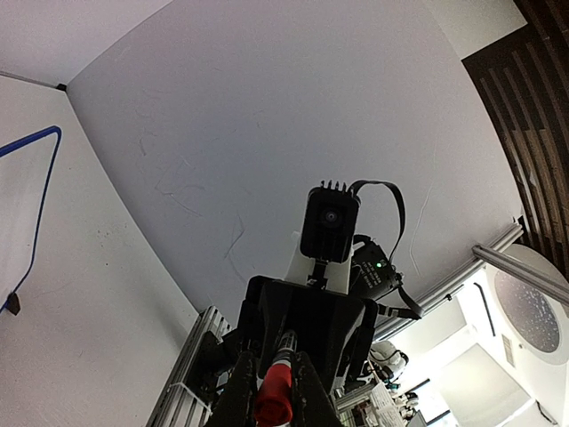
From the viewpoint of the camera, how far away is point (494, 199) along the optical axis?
2.373 feet

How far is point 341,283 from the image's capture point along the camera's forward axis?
230 mm

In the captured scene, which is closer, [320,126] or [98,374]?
[98,374]

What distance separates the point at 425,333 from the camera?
4328mm

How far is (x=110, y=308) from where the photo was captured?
0.459 meters

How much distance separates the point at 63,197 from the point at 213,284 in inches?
17.21

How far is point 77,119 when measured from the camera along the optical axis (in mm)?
673

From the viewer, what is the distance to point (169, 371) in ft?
1.626

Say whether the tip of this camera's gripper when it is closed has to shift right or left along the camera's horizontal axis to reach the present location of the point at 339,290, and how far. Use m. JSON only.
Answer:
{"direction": "right", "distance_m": 0.049}

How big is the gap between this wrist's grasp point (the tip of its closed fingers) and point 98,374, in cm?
40.9

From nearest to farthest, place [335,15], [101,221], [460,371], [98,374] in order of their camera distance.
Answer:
[98,374] < [101,221] < [335,15] < [460,371]

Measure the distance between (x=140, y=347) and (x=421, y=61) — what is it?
92.4 centimetres

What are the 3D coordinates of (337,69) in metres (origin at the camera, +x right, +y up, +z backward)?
(0.151, 0.345, -0.693)

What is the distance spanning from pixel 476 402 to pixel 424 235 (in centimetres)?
474.1

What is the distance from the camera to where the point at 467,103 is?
69.0cm

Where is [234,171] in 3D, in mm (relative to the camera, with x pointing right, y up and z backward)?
(-104, 90, -734)

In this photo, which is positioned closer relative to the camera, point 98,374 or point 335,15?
point 98,374

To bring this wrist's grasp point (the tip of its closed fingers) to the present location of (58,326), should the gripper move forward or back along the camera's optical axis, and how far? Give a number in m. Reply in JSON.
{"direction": "forward", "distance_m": 0.234}

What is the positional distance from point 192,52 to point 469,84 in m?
0.762

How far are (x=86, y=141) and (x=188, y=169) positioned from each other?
0.289 metres

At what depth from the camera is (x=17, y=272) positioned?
0.989 feet

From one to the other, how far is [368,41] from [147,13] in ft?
1.967

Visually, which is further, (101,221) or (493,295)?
(493,295)

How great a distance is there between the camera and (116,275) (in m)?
0.529

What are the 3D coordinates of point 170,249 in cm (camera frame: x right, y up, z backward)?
(-28.1, -10.9, -76.1)

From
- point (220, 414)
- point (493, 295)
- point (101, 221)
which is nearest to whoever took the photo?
point (220, 414)

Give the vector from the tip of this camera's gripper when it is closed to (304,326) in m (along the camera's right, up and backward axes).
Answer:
(0.017, -0.021, -0.083)
